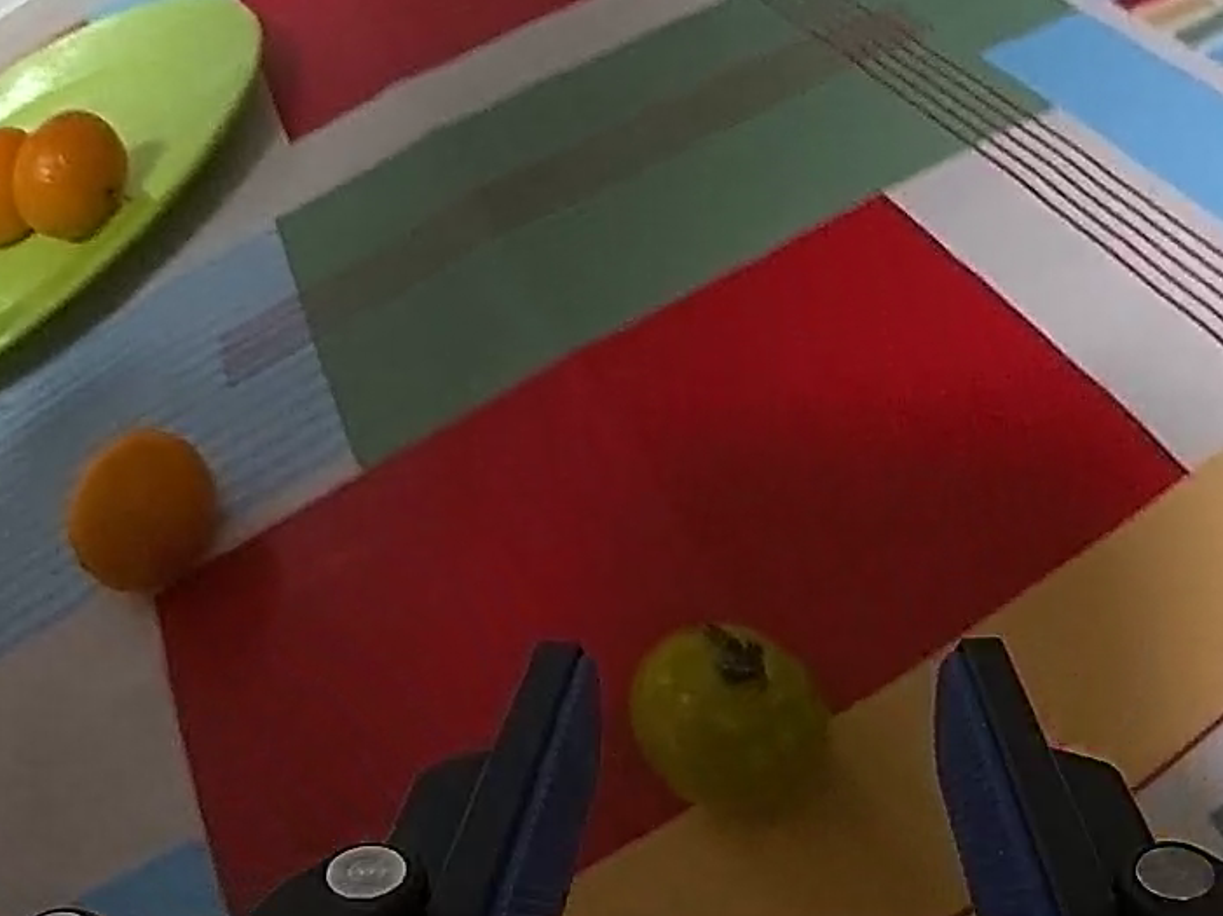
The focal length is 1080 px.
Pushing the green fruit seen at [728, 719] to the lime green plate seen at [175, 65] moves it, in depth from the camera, farther
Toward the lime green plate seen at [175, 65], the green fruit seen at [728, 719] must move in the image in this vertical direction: up.
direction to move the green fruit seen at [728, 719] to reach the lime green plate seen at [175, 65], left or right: left
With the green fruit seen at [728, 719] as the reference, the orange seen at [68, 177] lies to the left in the picture.
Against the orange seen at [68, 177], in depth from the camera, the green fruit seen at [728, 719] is closer.
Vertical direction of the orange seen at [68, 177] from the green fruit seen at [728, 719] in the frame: up
